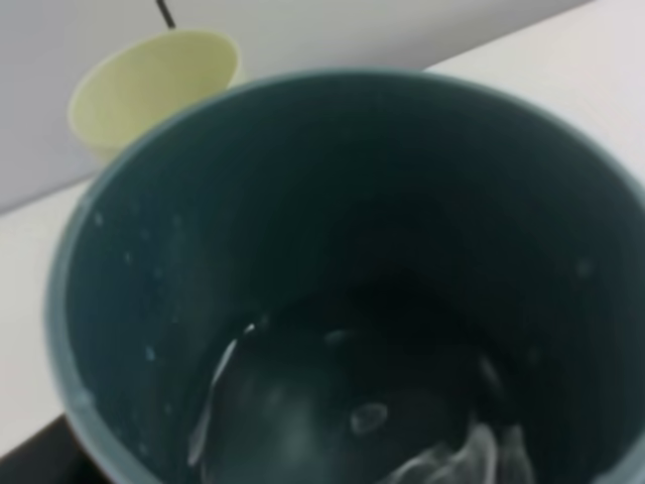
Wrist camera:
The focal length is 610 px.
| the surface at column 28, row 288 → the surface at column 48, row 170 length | 6.3 cm |
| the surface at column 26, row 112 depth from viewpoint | 28.6 cm |
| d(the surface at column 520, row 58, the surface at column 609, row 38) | 4.0 cm |
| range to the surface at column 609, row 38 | 28.9 cm |
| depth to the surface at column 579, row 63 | 28.2 cm |
